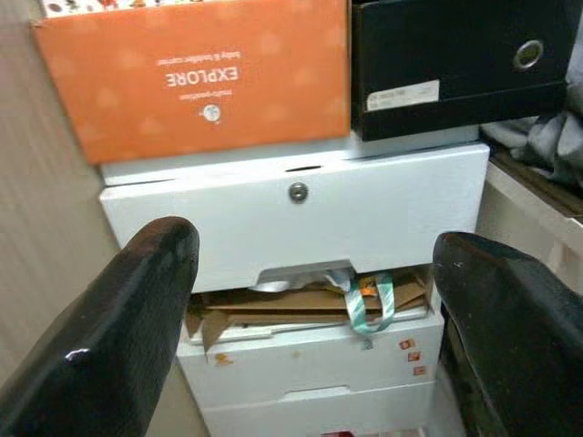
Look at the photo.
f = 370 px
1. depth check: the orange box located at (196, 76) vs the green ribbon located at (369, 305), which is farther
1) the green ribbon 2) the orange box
1
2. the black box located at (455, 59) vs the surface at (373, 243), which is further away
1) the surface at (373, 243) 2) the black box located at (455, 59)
1
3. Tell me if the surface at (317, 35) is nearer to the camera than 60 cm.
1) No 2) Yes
2
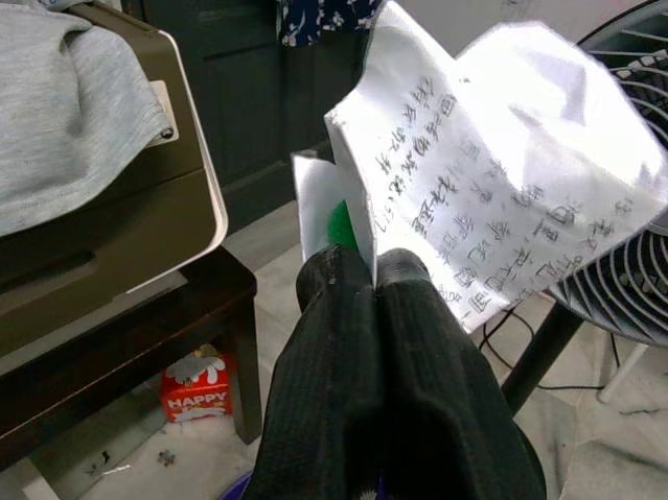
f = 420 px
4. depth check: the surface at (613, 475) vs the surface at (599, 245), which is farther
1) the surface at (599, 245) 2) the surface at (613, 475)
2
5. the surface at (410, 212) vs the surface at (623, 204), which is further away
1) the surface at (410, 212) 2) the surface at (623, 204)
1
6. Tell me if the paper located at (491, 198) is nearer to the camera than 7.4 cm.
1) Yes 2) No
2
